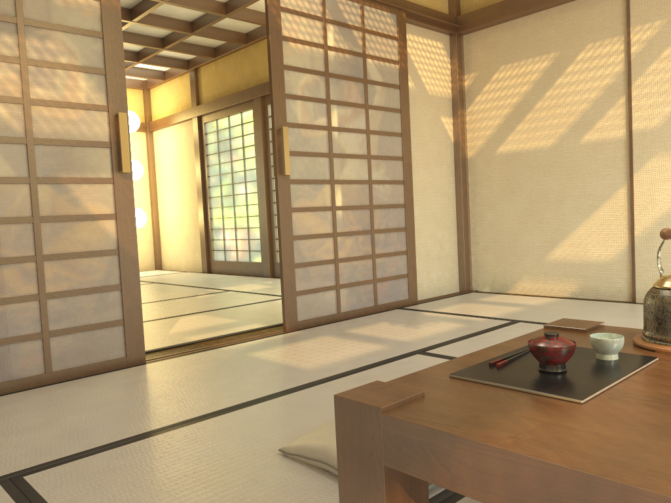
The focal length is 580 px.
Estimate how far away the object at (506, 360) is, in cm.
141.2
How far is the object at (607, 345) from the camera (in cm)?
135.9
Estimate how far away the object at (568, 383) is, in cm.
131.9
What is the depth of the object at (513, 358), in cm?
140.0
